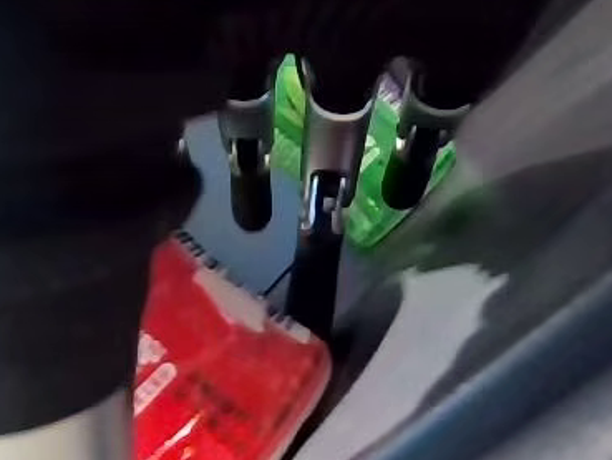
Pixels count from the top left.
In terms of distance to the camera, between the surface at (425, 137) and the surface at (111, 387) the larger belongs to the surface at (425, 137).
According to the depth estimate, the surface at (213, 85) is 6.0 centimeters from the camera.
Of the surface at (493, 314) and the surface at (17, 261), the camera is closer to the surface at (17, 261).
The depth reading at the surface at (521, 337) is 6.5 centimeters.
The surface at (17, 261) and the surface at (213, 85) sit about 2.9 centimeters from each other.
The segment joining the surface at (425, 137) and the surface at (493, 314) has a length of 7.5 centimeters.
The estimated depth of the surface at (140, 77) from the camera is 5.1 centimeters.
